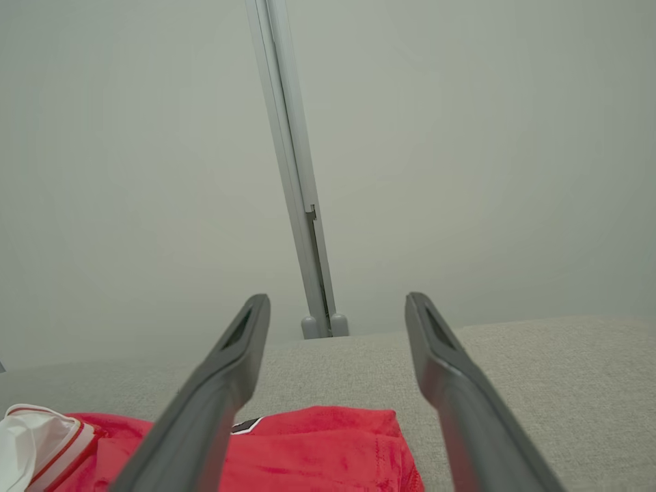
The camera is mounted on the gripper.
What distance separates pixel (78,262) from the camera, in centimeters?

81.6 cm

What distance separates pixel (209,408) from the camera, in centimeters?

7.0 cm

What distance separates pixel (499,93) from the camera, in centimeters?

64.1 cm

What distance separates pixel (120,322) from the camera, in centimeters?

84.5 cm

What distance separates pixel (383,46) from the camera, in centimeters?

64.6 cm

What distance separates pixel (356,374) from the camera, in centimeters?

36.3 cm

